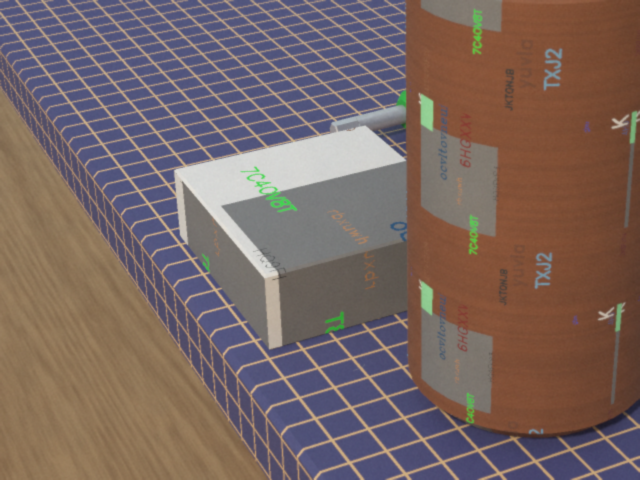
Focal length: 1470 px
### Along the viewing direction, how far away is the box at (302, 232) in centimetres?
About 46.9 cm.

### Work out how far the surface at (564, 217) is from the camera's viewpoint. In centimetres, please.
About 37.5 cm.

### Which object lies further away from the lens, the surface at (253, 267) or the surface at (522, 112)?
The surface at (253, 267).

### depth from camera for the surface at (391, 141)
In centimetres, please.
About 58.7 cm.

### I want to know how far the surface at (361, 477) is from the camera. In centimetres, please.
About 40.5 cm.

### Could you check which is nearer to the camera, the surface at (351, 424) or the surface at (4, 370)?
The surface at (351, 424).

